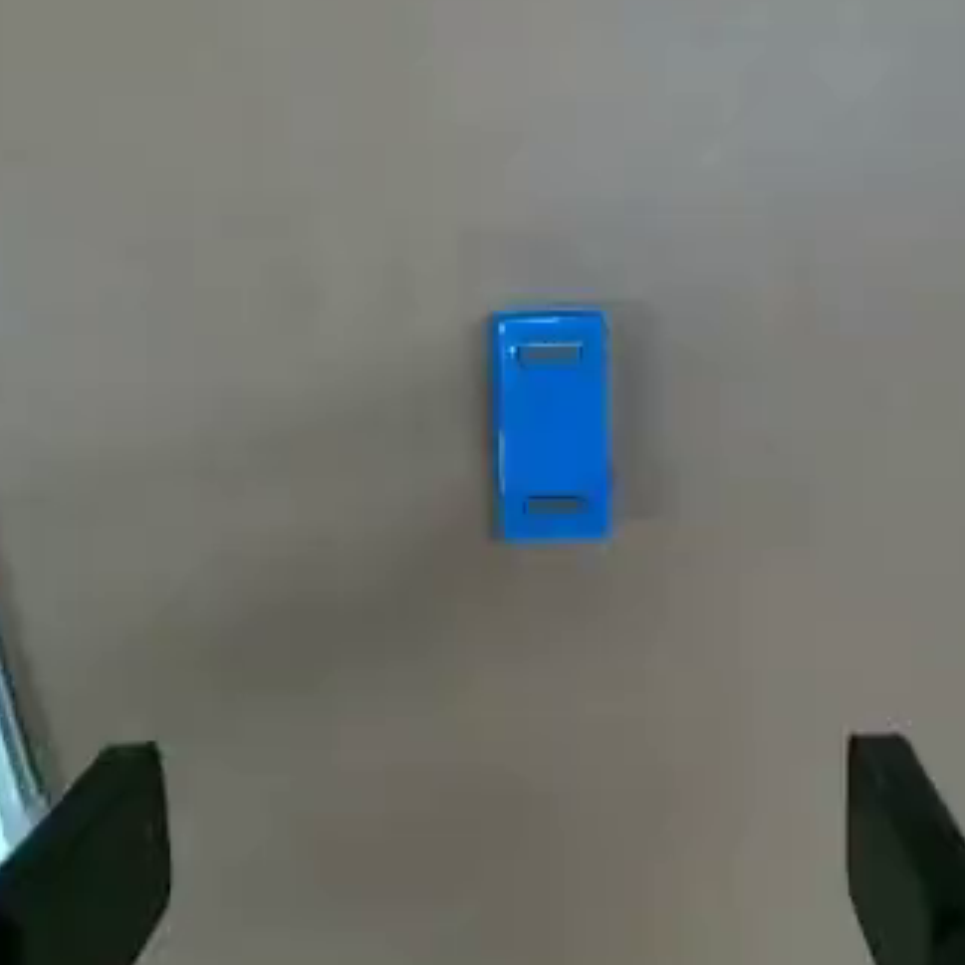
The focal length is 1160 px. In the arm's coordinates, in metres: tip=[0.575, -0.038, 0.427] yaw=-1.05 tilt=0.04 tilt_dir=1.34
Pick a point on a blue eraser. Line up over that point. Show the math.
Blue eraser: pixel (548, 351)
Where the gripper would land: (587, 381)
Offset right in the picture ≈ -0.017 m
Offset up in the picture ≈ 0.014 m
Picture right, in the arm's axes = (cos(yaw), sin(yaw)) = (cos(-1.05), sin(-1.05)) = (0.498, -0.867)
Picture up, in the arm's axes = (-sin(yaw), cos(yaw)) = (0.867, 0.498)
Move = offset right × picture right + offset up × picture up = -0.017 × (0.498, -0.867) + 0.014 × (0.867, 0.498) = (0.004, 0.022) m
Target = tip + move = (0.575, -0.038) + (0.004, 0.022) = (0.579, -0.016) m
Distance to move = √(0.004² + 0.022²) = 0.022 m
Lined up before the move (within 0.02 m)? 0.022 ≥ 0.02, so no
